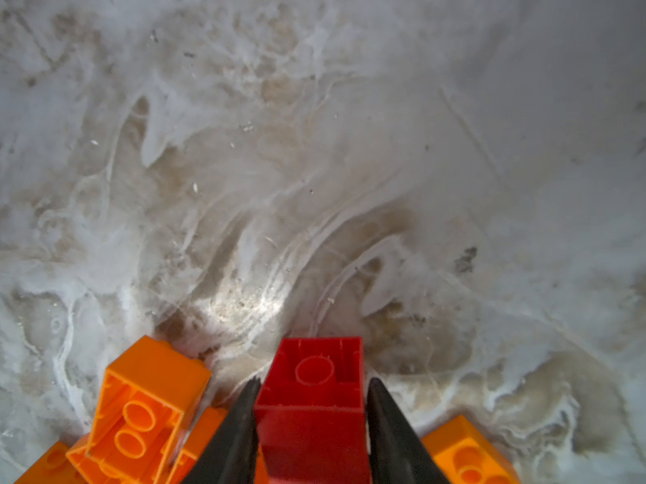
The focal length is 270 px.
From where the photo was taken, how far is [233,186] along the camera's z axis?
9.4 cm

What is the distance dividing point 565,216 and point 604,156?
0.017 meters

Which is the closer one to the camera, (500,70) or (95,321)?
(500,70)

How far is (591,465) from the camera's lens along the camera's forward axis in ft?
0.350

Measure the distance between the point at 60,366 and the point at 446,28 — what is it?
204 mm

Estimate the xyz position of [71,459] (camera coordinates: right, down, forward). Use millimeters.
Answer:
(-118, 96, 124)

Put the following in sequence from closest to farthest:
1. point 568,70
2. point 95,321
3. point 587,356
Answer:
point 568,70
point 587,356
point 95,321

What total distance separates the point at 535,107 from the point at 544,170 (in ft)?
0.055

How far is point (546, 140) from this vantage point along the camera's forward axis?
7.9cm

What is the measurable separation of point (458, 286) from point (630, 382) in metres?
0.066

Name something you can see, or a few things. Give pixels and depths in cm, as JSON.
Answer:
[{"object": "small red lego", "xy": [318, 360], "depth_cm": 9.3}]

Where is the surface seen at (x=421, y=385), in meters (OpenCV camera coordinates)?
(0.038, 0.052, 0.106)

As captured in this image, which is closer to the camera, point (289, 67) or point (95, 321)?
point (289, 67)

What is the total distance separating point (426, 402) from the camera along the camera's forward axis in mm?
108

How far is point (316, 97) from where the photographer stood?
8.3cm

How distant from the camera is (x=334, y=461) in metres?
0.080

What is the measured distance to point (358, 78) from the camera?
80 millimetres

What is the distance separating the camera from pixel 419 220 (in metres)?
0.089
